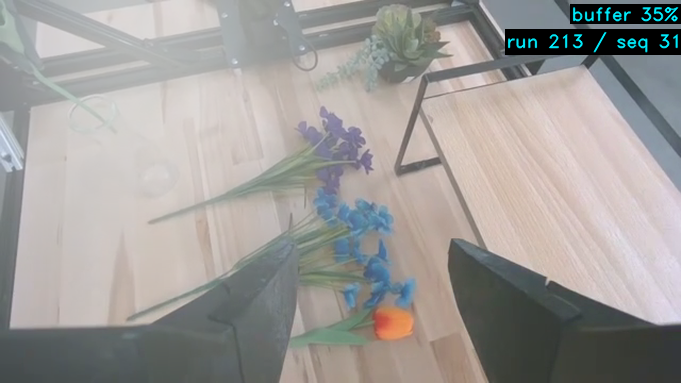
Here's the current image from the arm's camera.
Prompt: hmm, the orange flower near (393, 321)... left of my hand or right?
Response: right

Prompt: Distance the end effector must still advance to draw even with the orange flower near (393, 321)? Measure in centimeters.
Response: 20.1 cm

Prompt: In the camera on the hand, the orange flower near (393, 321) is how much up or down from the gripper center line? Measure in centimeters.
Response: down by 20.4 cm

